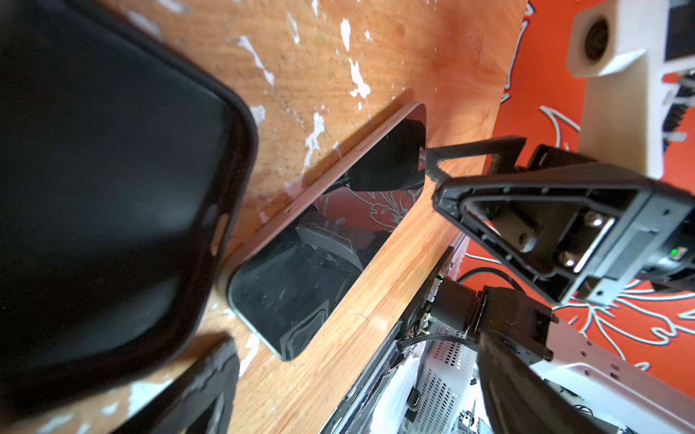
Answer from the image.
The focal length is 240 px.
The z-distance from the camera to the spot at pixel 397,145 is 142 mm.
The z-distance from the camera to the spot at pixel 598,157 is 147 mm.
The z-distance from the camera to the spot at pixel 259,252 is 85 mm.
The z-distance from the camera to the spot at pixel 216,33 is 63 mm.
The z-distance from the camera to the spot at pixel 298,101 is 89 mm.
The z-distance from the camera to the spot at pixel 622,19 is 113 mm.
